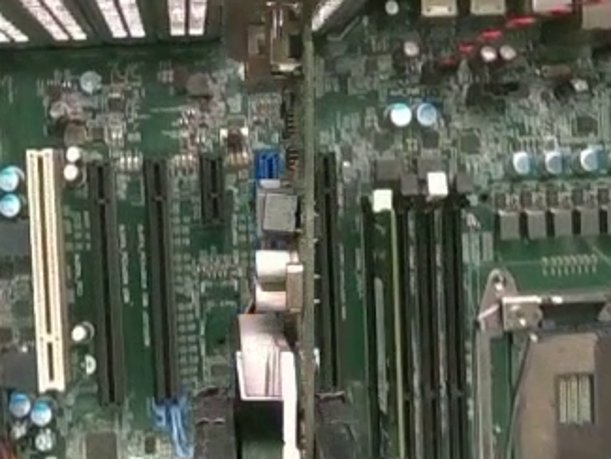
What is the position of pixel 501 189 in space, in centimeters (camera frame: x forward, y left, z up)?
(29.1, -7.4, 1.6)

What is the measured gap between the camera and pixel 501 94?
0.903ft

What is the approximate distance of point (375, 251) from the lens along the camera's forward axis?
28.1 cm

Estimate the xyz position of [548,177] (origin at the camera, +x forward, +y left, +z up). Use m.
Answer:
(0.293, -0.092, 0.020)

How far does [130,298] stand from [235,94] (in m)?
0.085

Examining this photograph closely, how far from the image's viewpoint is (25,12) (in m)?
0.205

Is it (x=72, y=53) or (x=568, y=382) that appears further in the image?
(x=568, y=382)

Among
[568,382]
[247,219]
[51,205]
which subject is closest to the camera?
[51,205]

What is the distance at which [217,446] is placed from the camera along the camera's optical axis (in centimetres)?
12.7

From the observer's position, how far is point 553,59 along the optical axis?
0.954 feet

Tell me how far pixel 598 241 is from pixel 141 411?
0.610 feet

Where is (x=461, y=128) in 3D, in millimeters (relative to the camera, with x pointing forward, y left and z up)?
(287, -58, 38)

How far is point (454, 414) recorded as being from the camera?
0.291m

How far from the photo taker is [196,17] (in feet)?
0.759

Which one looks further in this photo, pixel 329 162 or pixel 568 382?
pixel 568 382

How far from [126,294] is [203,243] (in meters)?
0.034

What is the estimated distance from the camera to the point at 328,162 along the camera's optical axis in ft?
0.891

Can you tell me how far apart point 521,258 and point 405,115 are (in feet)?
0.238

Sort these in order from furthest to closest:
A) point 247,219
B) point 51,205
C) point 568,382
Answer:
point 568,382 > point 247,219 > point 51,205

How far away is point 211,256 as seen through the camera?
27.4 centimetres

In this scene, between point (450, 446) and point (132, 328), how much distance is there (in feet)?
0.423
